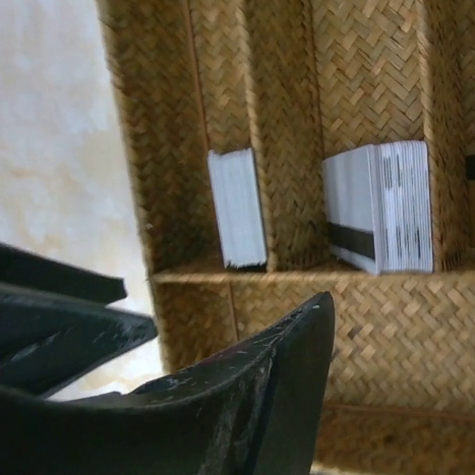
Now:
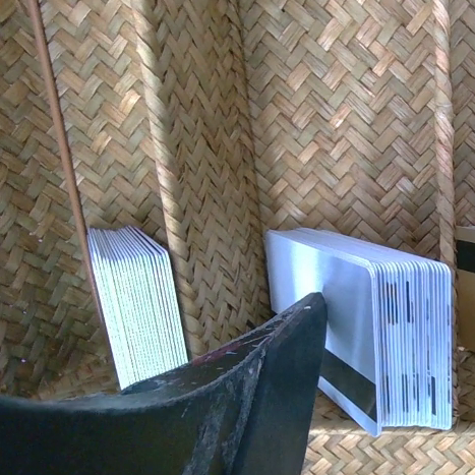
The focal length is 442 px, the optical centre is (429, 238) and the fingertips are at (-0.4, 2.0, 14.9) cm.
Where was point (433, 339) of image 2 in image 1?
[417, 198]
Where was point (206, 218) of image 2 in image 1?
[280, 135]
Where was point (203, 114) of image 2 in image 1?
[280, 63]
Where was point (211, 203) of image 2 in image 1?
[283, 126]
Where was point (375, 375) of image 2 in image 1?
[376, 227]
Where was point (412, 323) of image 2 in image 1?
[401, 187]
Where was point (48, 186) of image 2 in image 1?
[191, 132]
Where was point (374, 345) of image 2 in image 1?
[374, 204]
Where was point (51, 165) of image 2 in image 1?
[193, 118]
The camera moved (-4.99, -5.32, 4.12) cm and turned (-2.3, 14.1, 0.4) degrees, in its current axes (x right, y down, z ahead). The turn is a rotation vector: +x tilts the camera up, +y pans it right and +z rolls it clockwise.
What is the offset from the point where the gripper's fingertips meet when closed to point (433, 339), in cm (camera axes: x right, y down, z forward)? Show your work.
Same point in image 1: (417, 198)
Lens distortion: small
Corrected for the turn = (417, 198) rotated by (2.3, -14.1, -0.4) degrees = (304, 179)
Shift in y = 179 - 339 = -160 px
Pixels from centre = 179 - 238 = -59 px
Depth = (focal length * move down - pixels from centre * move ahead) / shift = (442 * (-5.32) - (-59) * 4.12) / (-160) = (-2351.44 - (-243.08)) / (-160) = -2108.36 / (-160) = 13.2 cm
Right of the camera = (x - centre x) * depth / focal length = (433 - 429) * 13.2 / 442 = 0.1 cm
Down from the camera = (y - centre y) * depth / focal length = (339 - 238) * 13.2 / 442 = 3.0 cm
From the fingertips = (right, down, depth) - fingertips = (0.1, 3.0, 13.2) - (-0.4, 2.0, 14.9) = (0.5, 1.0, -1.7) cm
Between the fingers? yes
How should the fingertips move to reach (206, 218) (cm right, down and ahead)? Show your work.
Same point in image 1: (280, 135)
Lens distortion: small
Corrected for the turn = (280, 135) rotated by (2.3, -14.1, -0.4) degrees = (141, 103)
Shift in y = 103 - 218 = -115 px
Pixels from centre = 103 - 238 = -135 px
Depth = (focal length * move down - pixels from centre * move ahead) / shift = (442 * (-5.32) - (-135) * 4.12) / (-115) = (-2351.44 - (-556.2)) / (-115) = -1795.24 / (-115) = 15.6 cm
Right of the camera = (x - centre x) * depth / focal length = (206 - 429) * 15.6 / 442 = -7.9 cm
Down from the camera = (y - centre y) * depth / focal length = (218 - 238) * 15.6 / 442 = -0.7 cm
From the fingertips = (right, down, depth) - fingertips = (-7.9, -0.7, 15.6) - (-0.4, 2.0, 14.9) = (-7.5, -2.7, 0.7) cm
Between the fingers? no
